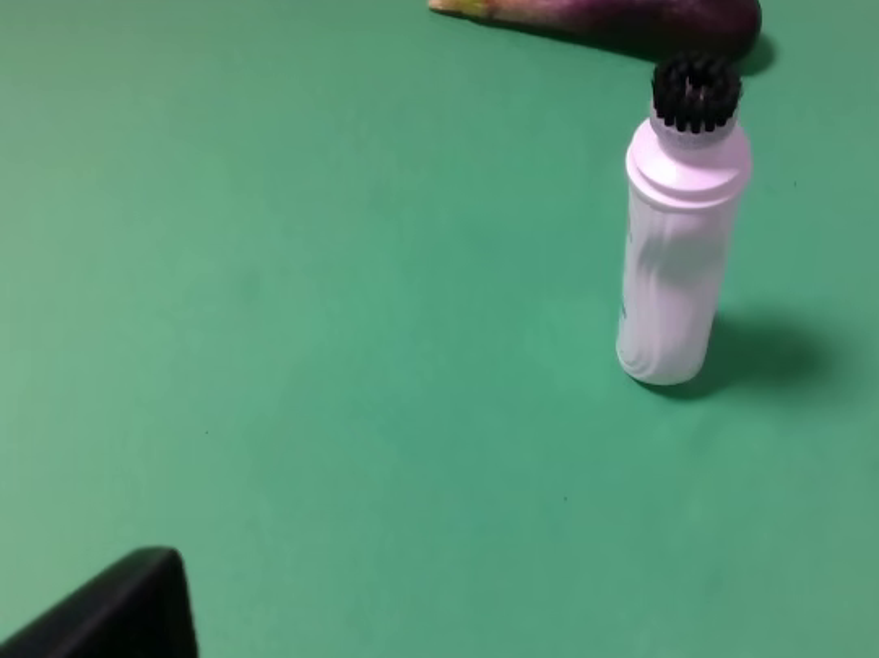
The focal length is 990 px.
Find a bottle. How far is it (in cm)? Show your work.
Position in the image: (688, 161)
Endpoints: (630, 217), (734, 222)
Apparent size = sqrt((734 - 630)^2 + (222 - 217)^2) = 104 px
Physical size: about 3.4 cm
Distance = focal length * physical size / apparent size = 990 * 3.4 / 104 = 32.4 cm
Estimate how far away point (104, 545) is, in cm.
37.4
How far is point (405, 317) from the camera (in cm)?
42.9
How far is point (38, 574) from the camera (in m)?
0.368
